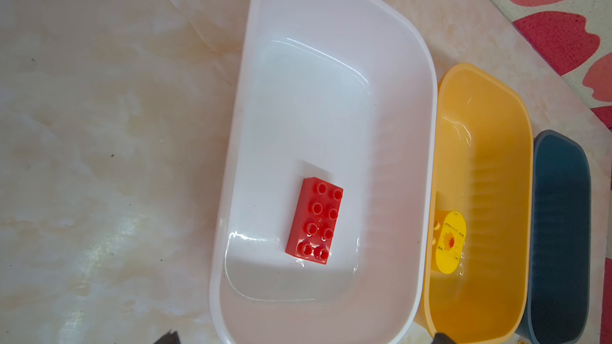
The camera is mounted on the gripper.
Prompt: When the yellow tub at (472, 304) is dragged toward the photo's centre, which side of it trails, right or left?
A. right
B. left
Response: A

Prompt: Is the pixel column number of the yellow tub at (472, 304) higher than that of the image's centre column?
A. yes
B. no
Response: A

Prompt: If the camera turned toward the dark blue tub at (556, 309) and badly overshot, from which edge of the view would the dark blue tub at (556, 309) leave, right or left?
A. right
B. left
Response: B

